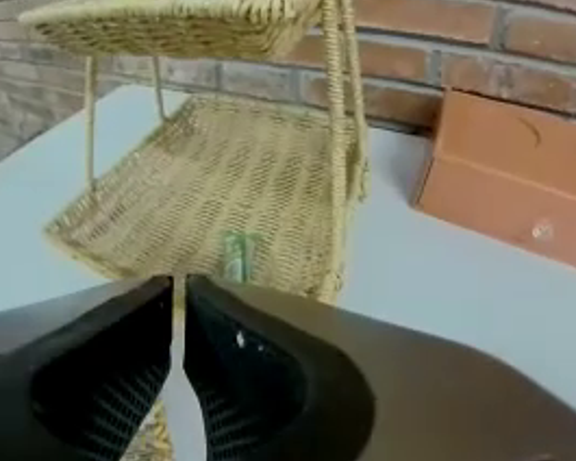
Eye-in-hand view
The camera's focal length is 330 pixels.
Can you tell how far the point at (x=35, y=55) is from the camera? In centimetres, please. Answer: 55.4 centimeters from the camera.
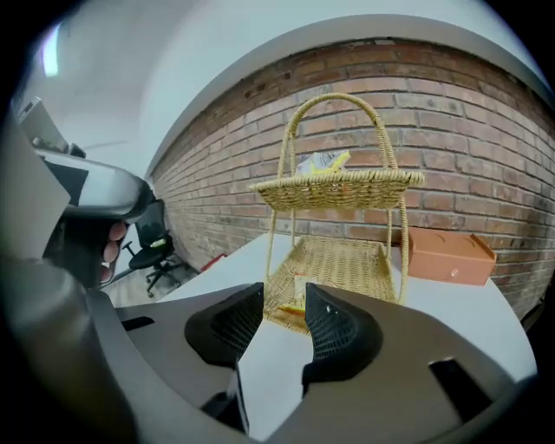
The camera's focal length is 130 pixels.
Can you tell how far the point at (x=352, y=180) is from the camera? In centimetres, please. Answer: 8.9 centimeters from the camera.
